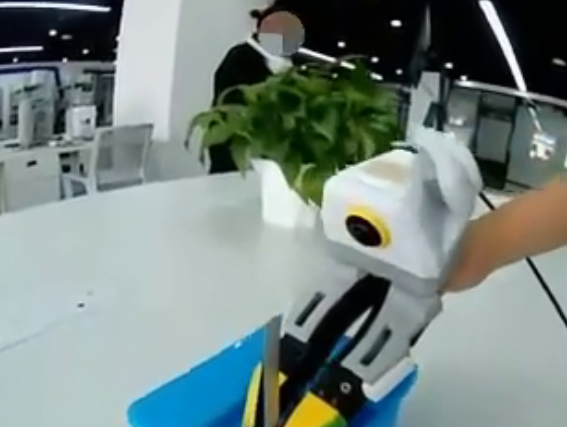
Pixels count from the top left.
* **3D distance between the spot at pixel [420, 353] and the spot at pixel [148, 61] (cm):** 349.8
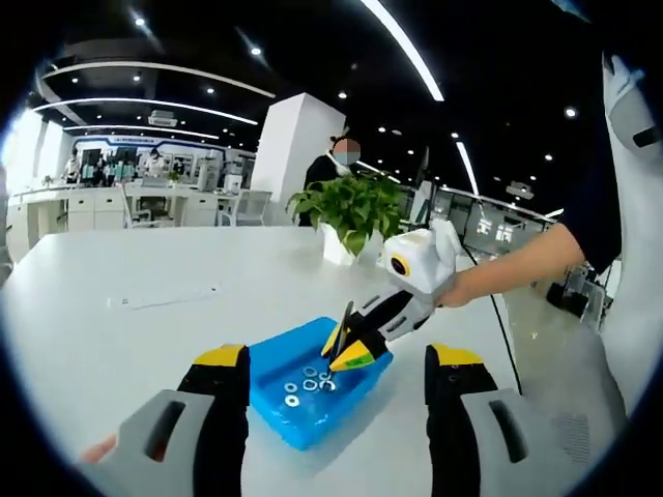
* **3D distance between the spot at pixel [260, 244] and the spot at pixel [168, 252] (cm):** 36.5
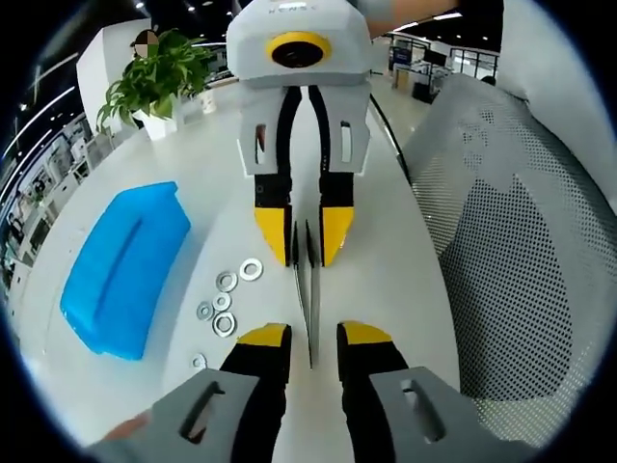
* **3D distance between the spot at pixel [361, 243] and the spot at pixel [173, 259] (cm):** 17.7
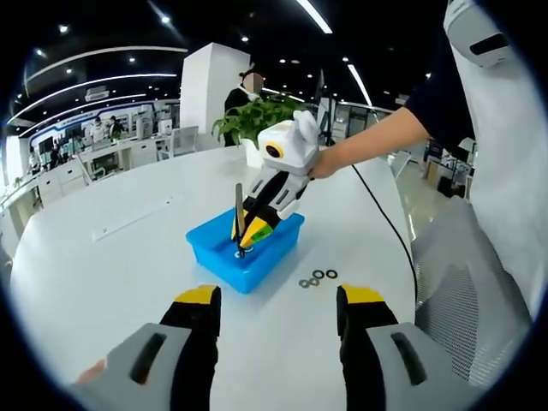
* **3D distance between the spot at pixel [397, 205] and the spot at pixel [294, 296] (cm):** 53.0
